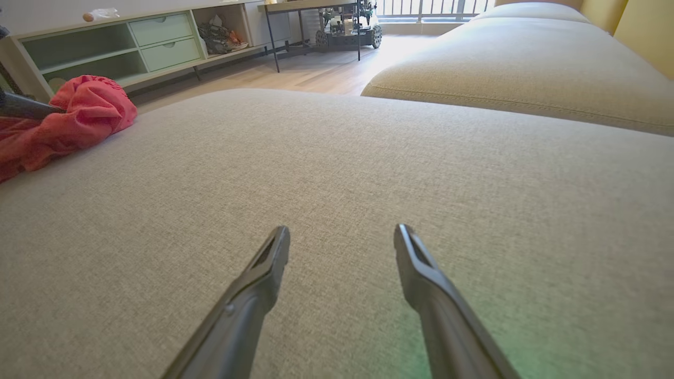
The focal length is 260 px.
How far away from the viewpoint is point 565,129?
0.750ft

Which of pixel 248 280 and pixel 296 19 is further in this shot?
pixel 296 19

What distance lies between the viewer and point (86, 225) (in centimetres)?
17.8

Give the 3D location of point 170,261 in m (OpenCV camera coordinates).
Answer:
(-0.093, 0.041, 0.144)

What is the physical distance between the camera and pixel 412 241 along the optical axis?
97 mm

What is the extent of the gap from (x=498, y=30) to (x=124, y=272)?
1.058 metres

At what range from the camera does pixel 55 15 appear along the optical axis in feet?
4.715

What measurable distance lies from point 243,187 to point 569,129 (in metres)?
0.287

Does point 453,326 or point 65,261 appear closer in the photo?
point 453,326

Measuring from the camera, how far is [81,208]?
195mm

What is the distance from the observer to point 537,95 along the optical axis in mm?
391

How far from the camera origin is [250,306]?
7.3 cm

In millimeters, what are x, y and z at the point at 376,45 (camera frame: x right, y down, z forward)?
(381, -1403, 2528)

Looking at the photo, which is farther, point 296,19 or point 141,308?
point 296,19

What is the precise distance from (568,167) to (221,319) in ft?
0.759

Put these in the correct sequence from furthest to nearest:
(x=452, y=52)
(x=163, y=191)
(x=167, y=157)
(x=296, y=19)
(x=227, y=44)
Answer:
(x=296, y=19), (x=227, y=44), (x=452, y=52), (x=167, y=157), (x=163, y=191)

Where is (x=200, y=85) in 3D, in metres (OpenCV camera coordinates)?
(-1.044, -0.794, 1.973)

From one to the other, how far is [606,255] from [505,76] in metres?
0.416

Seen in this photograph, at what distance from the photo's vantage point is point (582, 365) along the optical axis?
88mm

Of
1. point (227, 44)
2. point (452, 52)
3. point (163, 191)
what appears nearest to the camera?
point (163, 191)

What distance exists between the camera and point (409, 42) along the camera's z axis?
265.1cm

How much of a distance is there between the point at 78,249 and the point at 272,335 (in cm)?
14.9

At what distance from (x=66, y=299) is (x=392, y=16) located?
3.729 m
